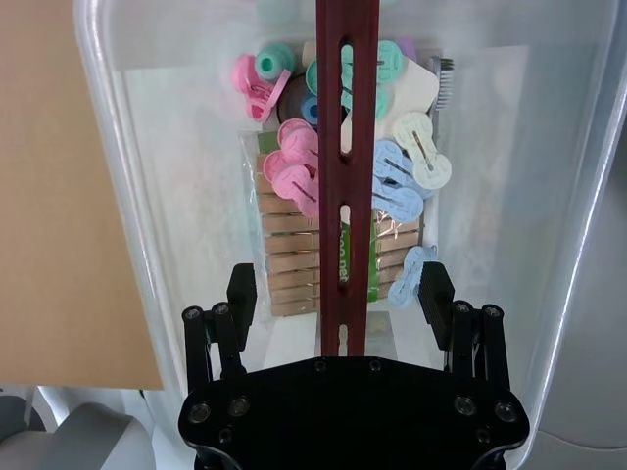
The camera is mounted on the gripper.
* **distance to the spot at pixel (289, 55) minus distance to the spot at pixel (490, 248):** -2.0 in
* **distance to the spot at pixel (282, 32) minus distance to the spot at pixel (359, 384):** 5.5 in
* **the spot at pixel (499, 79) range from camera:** 9.6 in
